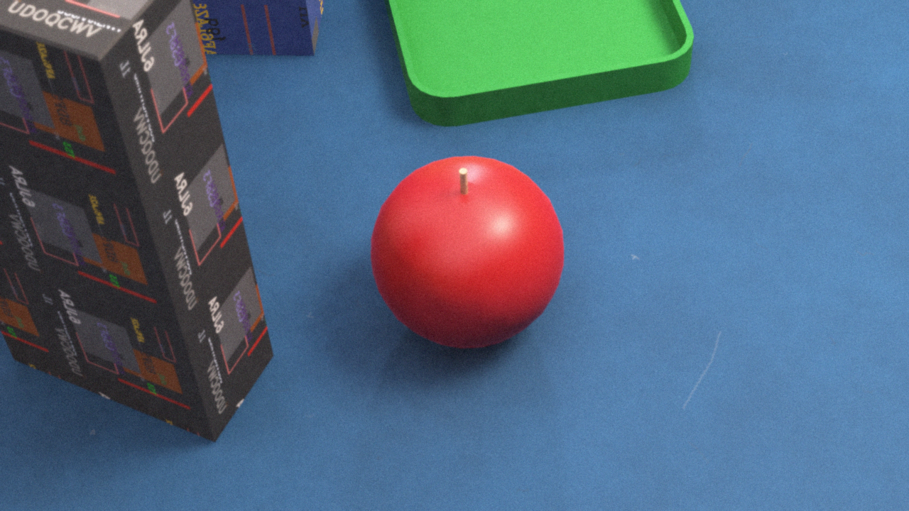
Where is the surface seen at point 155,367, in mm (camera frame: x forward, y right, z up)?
(476, -96, -36)

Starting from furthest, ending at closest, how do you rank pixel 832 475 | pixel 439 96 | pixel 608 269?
1. pixel 439 96
2. pixel 608 269
3. pixel 832 475

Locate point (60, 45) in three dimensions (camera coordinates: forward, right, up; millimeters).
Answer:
(368, -98, 52)

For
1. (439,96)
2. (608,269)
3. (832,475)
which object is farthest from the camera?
(439,96)

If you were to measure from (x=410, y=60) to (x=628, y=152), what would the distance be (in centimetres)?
9.5

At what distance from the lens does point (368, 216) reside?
561 mm

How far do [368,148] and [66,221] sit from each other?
0.174 meters

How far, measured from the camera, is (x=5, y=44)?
378 mm

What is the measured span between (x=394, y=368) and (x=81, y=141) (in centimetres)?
15.9

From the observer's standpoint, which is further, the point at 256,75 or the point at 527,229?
the point at 256,75

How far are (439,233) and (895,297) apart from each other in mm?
170

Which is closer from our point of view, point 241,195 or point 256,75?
point 241,195

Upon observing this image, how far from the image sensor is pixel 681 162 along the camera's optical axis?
1.877ft

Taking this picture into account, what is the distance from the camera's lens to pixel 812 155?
572 millimetres

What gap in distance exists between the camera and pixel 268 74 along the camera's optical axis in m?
0.613

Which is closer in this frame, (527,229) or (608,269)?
(527,229)

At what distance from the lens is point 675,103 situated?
0.593 m

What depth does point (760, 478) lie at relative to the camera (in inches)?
18.98

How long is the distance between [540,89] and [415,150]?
55 mm

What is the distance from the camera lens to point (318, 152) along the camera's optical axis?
584 millimetres

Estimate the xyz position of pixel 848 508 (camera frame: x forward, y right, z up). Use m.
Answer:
(0.474, 0.126, -0.081)

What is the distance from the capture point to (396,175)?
0.574 m

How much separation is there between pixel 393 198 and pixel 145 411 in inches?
4.40
